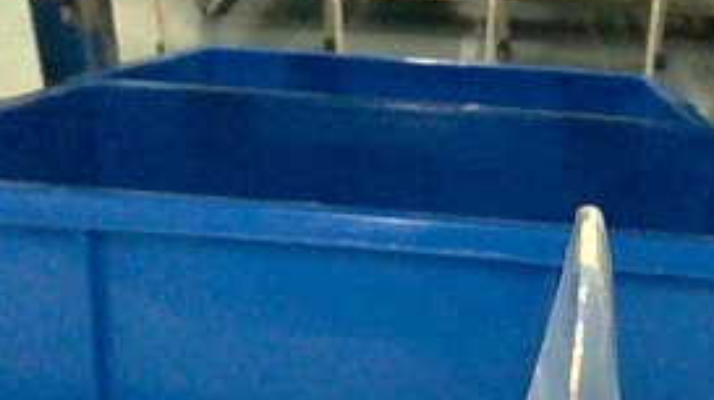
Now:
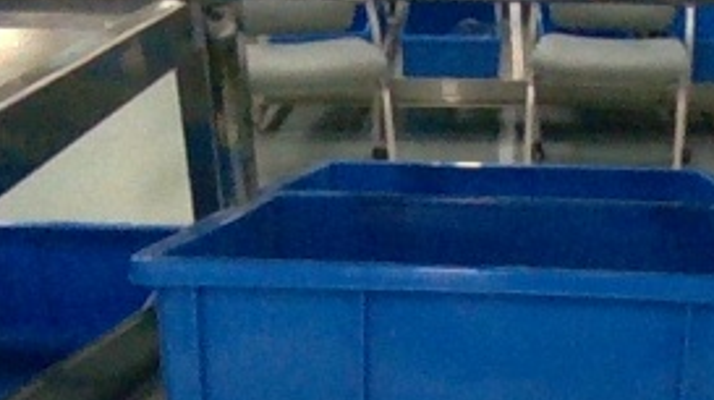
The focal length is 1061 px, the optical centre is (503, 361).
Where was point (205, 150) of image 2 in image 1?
[51, 26]
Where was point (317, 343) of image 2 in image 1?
[28, 300]
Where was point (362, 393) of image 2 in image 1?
[96, 372]
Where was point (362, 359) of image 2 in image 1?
[92, 325]
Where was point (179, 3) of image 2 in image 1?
out of view
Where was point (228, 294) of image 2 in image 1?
out of view
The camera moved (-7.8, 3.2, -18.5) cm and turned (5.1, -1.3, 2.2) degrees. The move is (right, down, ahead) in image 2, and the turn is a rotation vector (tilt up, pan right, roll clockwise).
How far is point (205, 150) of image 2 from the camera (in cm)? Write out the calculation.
Match in image 1: (51, 26)
Lens distortion: small
With the camera's turn undone = (51, 26) rotated by (-5.1, 1.3, -2.2) degrees = (79, 146)
Disparity in x = 79 - 205 = -126 px
Pixels from centre = 79 - 503 = -424 px
Depth = (focal length * move right - pixels from centre * move ahead) / disparity = (1061 * (-7.8) - (-424) * (-18.5)) / (-126) = (-8275.8 - 7844) / (-126) = -16119.8 / (-126) = 127.9 cm
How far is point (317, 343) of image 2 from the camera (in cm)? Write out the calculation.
Match in image 1: (28, 300)
Lens distortion: small
With the camera's turn undone = (28, 300) rotated by (-5.1, 1.3, -2.2) degrees = (57, 412)
Disparity in x = 57 - 317 = -260 px
Pixels from centre = 57 - 503 = -446 px
Depth = (focal length * move right - pixels from centre * move ahead) / disparity = (1061 * (-7.8) - (-446) * (-18.5)) / (-260) = (-8275.8 - 8251) / (-260) = -16526.8 / (-260) = 63.6 cm
